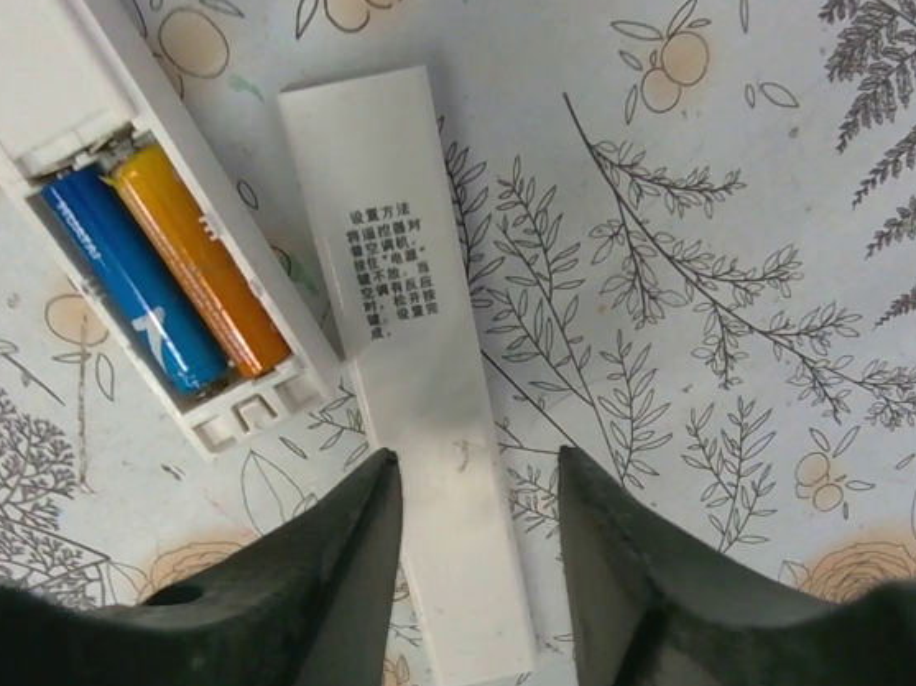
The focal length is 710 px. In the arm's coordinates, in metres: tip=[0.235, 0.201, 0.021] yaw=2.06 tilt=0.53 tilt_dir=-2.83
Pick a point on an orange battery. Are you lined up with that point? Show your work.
Orange battery: pixel (153, 191)
Where the gripper would land: (471, 428)
Error right in the image ~ -0.054 m
Error up in the image ~ 0.057 m
Image right, in the arm's axes = (cos(yaw), sin(yaw)) = (cos(2.06), sin(2.06)) = (-0.470, 0.883)
Image up, in the arm's axes = (-sin(yaw), cos(yaw)) = (-0.883, -0.470)
Move = error right * image right + error up * image up = -0.054 * (-0.470, 0.883) + 0.057 * (-0.883, -0.470) = (-0.025, -0.074) m
Target = tip + move = (0.235, 0.201) + (-0.025, -0.074) = (0.210, 0.127) m
Distance to move = sqrt((-0.025)**2 + (-0.074)**2) = 0.078 m
Lined up (within 0.02 m)? 0.078 >= 0.02, so no
